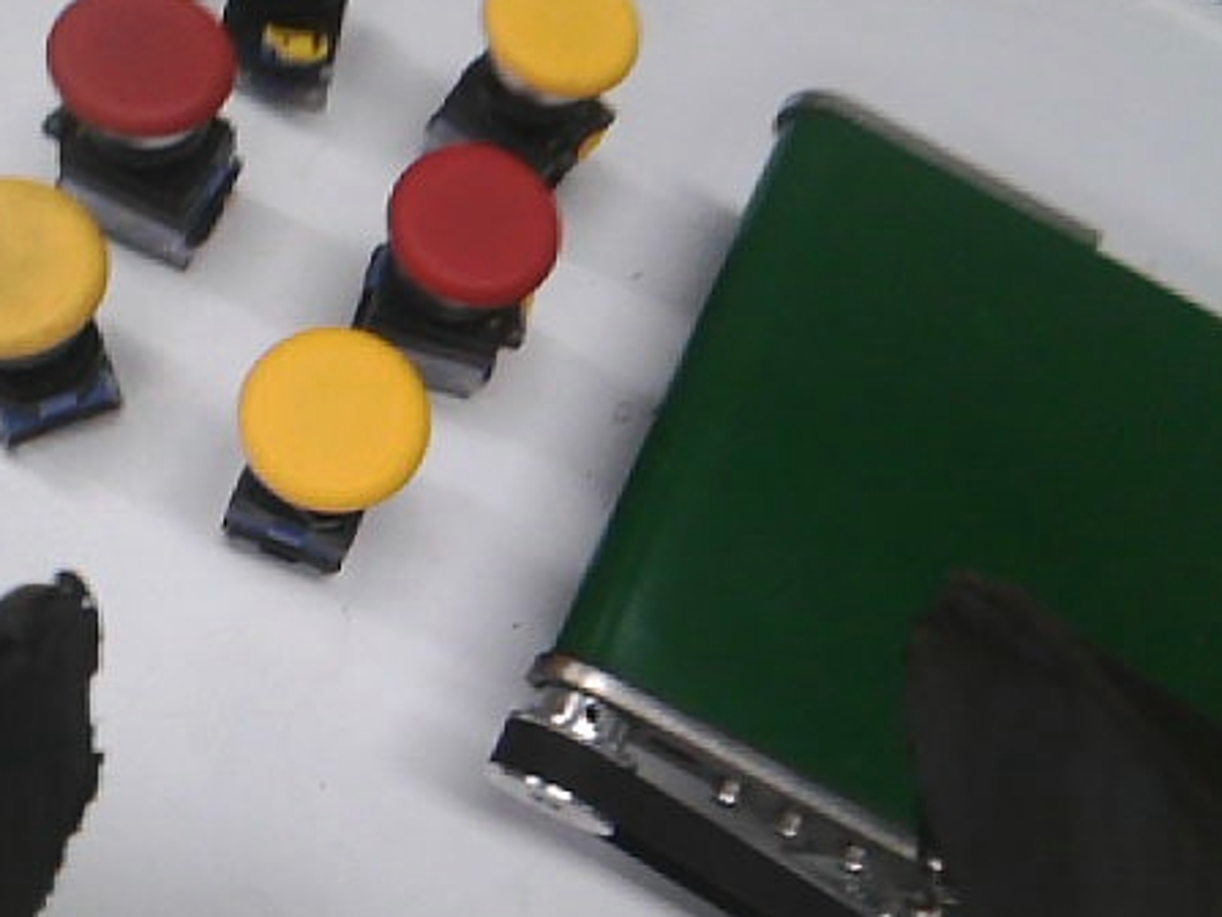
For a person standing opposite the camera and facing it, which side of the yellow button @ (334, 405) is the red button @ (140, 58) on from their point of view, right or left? Right.
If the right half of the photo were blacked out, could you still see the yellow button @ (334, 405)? Yes.
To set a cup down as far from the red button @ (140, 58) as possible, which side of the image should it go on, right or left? Right.
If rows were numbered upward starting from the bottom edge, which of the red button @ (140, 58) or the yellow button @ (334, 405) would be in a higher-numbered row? The red button.
